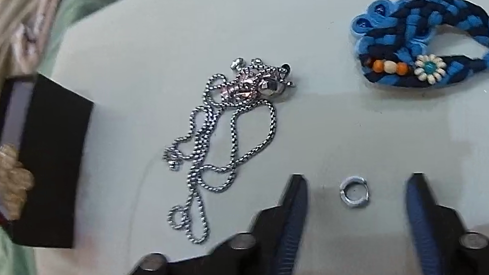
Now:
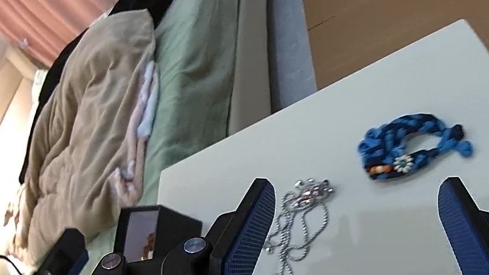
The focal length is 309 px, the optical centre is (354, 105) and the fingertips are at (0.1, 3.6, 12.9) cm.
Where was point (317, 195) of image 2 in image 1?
[264, 88]
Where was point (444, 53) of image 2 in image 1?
out of view
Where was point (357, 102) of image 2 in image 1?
out of view
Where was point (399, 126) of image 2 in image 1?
[433, 7]
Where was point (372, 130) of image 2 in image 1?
[382, 3]
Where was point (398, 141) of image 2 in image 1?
[425, 30]
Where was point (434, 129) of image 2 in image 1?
[480, 30]
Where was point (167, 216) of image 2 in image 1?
[46, 91]
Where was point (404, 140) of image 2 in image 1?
[433, 32]
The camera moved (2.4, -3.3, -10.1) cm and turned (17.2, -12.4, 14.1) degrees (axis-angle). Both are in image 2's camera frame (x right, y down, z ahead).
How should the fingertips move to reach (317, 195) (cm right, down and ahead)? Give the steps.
In image 1: (264, 88)
Lens distortion: small
Without the rotation = (264, 88) rotated by (-17.2, 12.4, -14.1) degrees = (341, 195)
Disparity in x = 341 - 317 = 24 px
Pixels from centre = 341 - 354 = -13 px
Depth = (focal length * move right - pixels from centre * move ahead) / disparity = (309 * 2.4 - (-13) * (-10.1)) / 24 = (741.6 - 131.3) / 24 = 610.3 / 24 = 25.4 cm
Right of the camera: about -3.2 cm
Down from the camera: about 7.7 cm
Offset = (right, down, depth) - fingertips = (-3.2, 7.7, 25.4) - (0.1, 3.6, 12.9) = (-3.3, 4.1, 12.5) cm
Would the fingertips close on that exact spot? no
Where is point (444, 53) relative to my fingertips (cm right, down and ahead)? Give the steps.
In image 1: out of view, so can't triangulate
Depth: about 27.3 cm
Right of the camera: about 8.3 cm
Down from the camera: about -4.8 cm
Offset = (right, down, depth) - fingertips = (8.3, -4.8, 27.3) - (0.1, 3.6, 12.9) = (8.2, -8.4, 14.4) cm
Would the fingertips close on that exact spot? no
